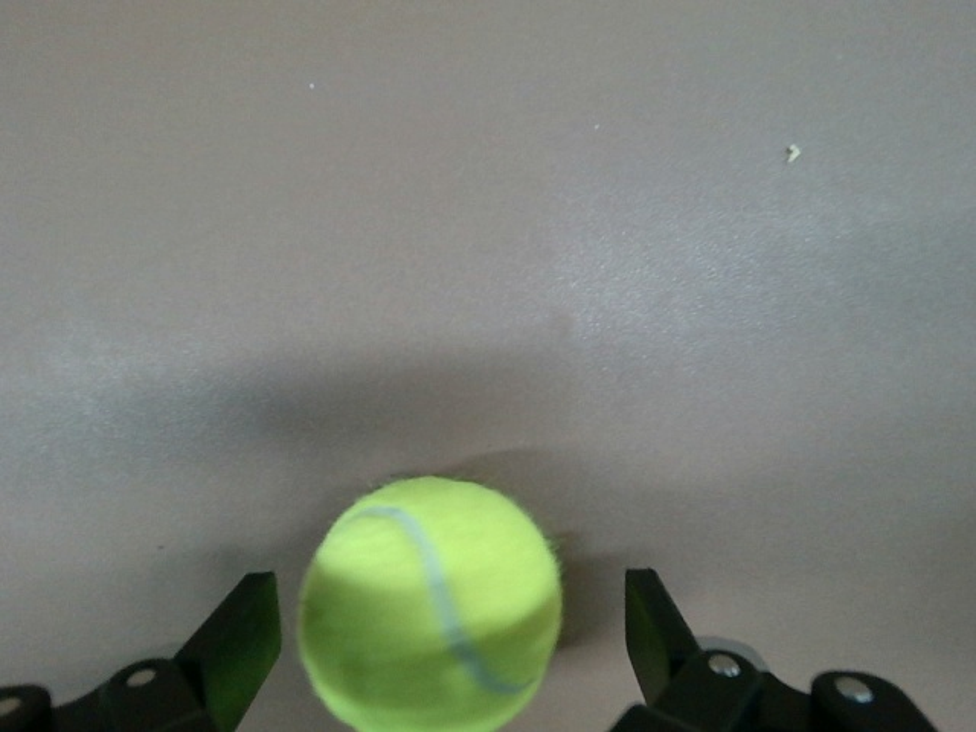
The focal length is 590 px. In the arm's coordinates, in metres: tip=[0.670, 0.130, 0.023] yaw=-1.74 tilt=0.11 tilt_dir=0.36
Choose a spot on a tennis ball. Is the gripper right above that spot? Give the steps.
Tennis ball: pixel (432, 606)
Where the gripper would land: (452, 583)
Offset right in the image ~ -0.002 m
Offset up in the image ~ 0.002 m
Image right, in the arm's axes = (cos(yaw), sin(yaw)) = (cos(-1.74), sin(-1.74)) = (-0.168, -0.986)
Image up, in the arm's axes = (-sin(yaw), cos(yaw)) = (0.986, -0.168)
Move = offset right * image right + offset up * image up = -0.002 * (-0.168, -0.986) + 0.002 * (0.986, -0.168) = (0.002, 0.002) m
New position = tip + move = (0.670, 0.130) + (0.002, 0.002) = (0.672, 0.132) m
Distance to move = sqrt(0.002**2 + 0.002**2) = 0.003 m
Lined up (within 0.02 m)? 0.003 < 0.02, so yes
